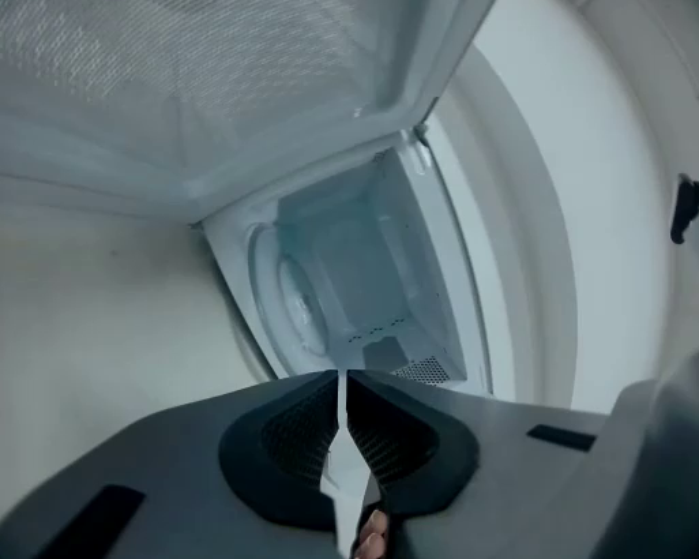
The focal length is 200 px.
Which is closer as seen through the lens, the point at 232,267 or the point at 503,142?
the point at 232,267

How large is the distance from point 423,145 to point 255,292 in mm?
223

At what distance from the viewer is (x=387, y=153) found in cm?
18.9

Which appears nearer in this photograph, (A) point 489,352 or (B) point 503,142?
(A) point 489,352

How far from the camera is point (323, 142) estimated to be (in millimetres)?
136

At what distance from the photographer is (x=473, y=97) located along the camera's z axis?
476 mm

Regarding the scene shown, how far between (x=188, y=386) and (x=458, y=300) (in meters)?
0.255

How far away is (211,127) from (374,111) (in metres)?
0.105

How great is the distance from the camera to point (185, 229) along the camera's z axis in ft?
0.568

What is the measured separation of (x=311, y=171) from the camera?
18.1 centimetres

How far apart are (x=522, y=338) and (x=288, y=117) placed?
2.853ft

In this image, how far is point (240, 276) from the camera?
19.2cm

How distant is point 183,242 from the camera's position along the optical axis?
165mm

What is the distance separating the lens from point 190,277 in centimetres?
16.4

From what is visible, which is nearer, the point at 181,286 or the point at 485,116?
the point at 181,286

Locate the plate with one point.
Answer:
(292, 301)

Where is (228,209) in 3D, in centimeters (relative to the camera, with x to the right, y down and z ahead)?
(-11.8, -6.8, 17.6)

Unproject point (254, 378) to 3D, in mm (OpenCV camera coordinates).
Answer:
(-104, 110, 203)
